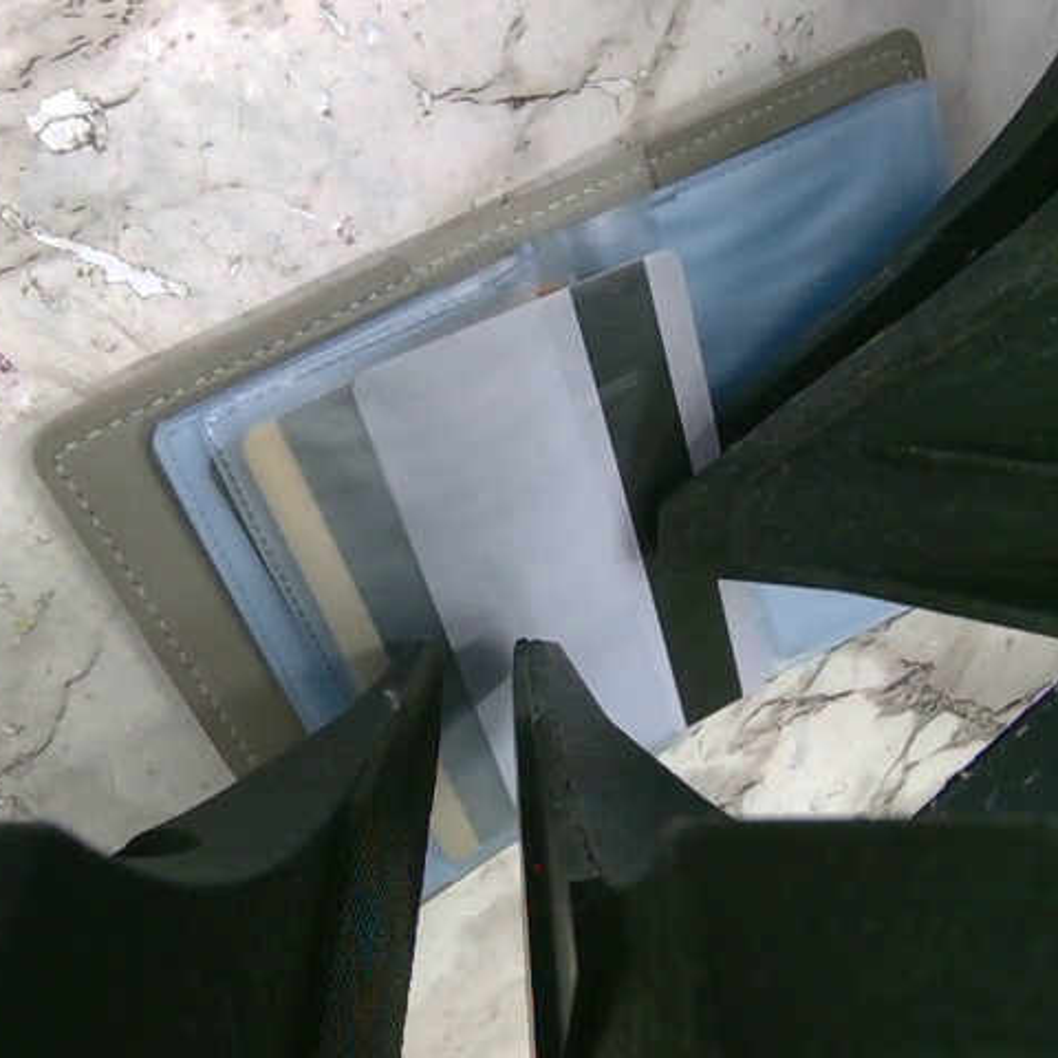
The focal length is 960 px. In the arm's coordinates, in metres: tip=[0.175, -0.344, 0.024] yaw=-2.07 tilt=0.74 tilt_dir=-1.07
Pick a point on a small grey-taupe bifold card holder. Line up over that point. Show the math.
Small grey-taupe bifold card holder: pixel (790, 181)
Where the gripper would land: (463, 649)
Error right in the picture ≈ 0.060 m
Error up in the picture ≈ 0.072 m
Picture right, in the arm's axes = (cos(yaw), sin(yaw)) = (cos(-2.07), sin(-2.07)) = (-0.479, -0.878)
Picture up, in the arm's axes = (-sin(yaw), cos(yaw)) = (0.878, -0.479)
Move = error right · picture right + error up · picture up = 0.060 · (-0.479, -0.878) + 0.072 · (0.878, -0.479) = (0.034, -0.087) m
New position = tip + move = (0.175, -0.344) + (0.034, -0.087) = (0.209, -0.431) m
Length of the move = √(0.034² + (-0.087)²) = 0.093 m
Lined up to begin with (within 0.02 m)? 0.093 ≥ 0.02, so no
